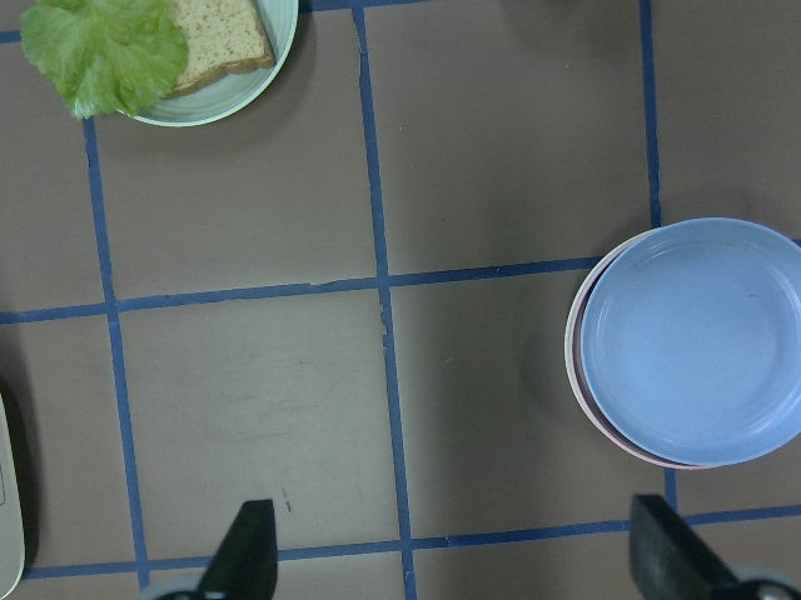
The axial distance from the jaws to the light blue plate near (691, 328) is 35 centimetres.
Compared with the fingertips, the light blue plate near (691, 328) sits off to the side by 24 centimetres to the right.
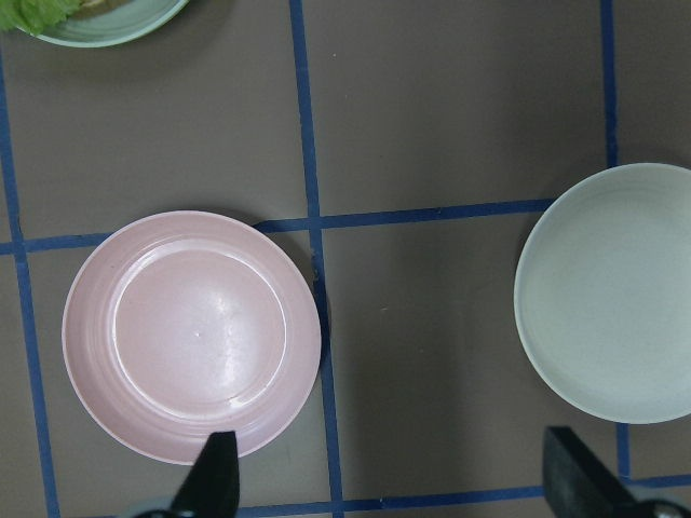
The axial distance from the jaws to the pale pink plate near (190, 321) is 25 centimetres.
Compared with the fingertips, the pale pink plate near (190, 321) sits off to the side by 14 centimetres to the left.
